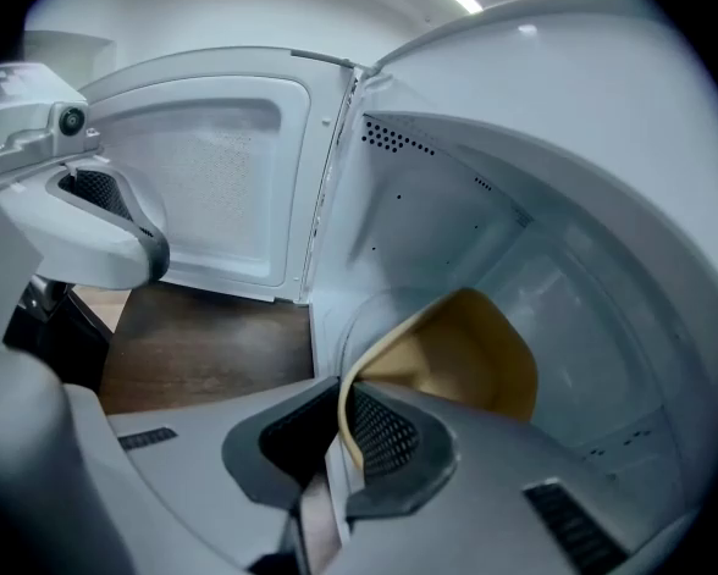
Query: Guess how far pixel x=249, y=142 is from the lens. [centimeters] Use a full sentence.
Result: The depth of pixel x=249, y=142 is 10.6 cm.
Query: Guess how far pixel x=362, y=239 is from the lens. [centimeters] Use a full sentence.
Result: The depth of pixel x=362, y=239 is 19.3 cm.
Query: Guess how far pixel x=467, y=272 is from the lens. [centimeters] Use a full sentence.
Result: The depth of pixel x=467, y=272 is 27.3 cm.
